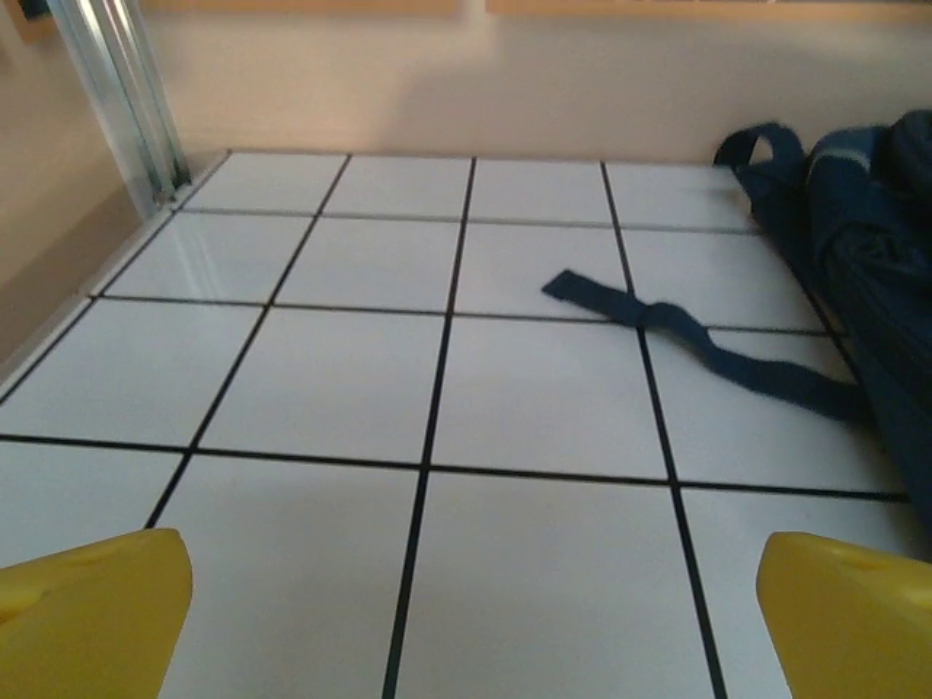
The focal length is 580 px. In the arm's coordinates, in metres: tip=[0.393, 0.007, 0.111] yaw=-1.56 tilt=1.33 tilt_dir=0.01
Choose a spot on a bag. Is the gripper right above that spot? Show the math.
Bag: at (846, 210)
Where the gripper would land: below the picture
Offset right in the picture ~ 0.187 m
Offset up in the picture ~ 0.215 m
Picture right, in the arm's axes = (cos(yaw), sin(yaw)) = (cos(-1.56), sin(-1.56)) = (0.011, -1.000)
Picture up, in the arm's axes = (-sin(yaw), cos(yaw)) = (1.000, 0.011)
Move = offset right * picture right + offset up * picture up = 0.187 * (0.011, -1.000) + 0.215 * (1.000, 0.011) = (0.217, -0.185) m
New position = tip + move = (0.393, 0.007) + (0.217, -0.185) = (0.610, -0.178) m
Length of the move = sqrt(0.217**2 + (-0.185)**2) = 0.285 m
Lined up (within 0.02 m)? 0.285 >= 0.02, so no
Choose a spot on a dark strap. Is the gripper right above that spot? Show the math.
Dark strap: at (788, 382)
Where the gripper would land: below the picture
Offset right in the picture ~ 0.148 m
Offset up in the picture ~ 0.145 m
Picture right, in the arm's axes = (cos(yaw), sin(yaw)) = (cos(-1.56), sin(-1.56)) = (0.011, -1.000)
Picture up, in the arm's axes = (-sin(yaw), cos(yaw)) = (1.000, 0.011)
Move = offset right * picture right + offset up * picture up = 0.148 * (0.011, -1.000) + 0.145 * (1.000, 0.011) = (0.147, -0.146) m
New position = tip + move = (0.393, 0.007) + (0.147, -0.146) = (0.540, -0.139) m
Length of the move = sqrt(0.147**2 + (-0.146)**2) = 0.207 m
Lined up (within 0.02 m)? 0.207 >= 0.02, so no
